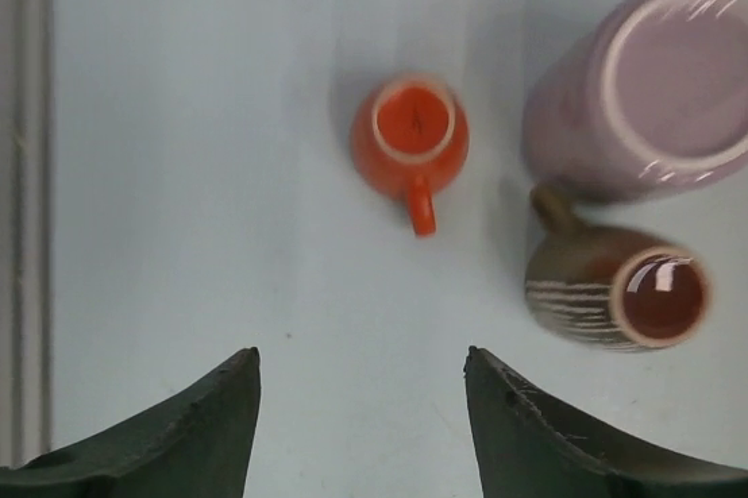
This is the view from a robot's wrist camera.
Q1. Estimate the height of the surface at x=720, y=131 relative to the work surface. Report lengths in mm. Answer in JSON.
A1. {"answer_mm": 84}

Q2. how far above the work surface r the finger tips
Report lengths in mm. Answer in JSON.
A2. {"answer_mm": 152}

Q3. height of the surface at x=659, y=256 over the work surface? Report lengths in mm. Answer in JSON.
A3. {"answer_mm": 84}

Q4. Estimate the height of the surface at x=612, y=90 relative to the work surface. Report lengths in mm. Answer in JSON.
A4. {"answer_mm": 84}

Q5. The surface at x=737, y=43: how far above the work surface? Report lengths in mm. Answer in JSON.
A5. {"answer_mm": 84}

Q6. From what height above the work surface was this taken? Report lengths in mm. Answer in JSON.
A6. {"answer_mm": 300}

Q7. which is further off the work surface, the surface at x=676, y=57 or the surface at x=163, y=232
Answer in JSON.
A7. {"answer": "surface at x=676, y=57"}

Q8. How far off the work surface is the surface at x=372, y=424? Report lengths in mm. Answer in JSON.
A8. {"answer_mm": 0}

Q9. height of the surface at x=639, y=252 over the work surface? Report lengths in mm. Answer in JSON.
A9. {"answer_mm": 82}

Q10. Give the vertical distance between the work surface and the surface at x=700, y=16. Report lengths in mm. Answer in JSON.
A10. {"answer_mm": 85}

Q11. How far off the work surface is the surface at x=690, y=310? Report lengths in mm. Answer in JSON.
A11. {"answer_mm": 83}

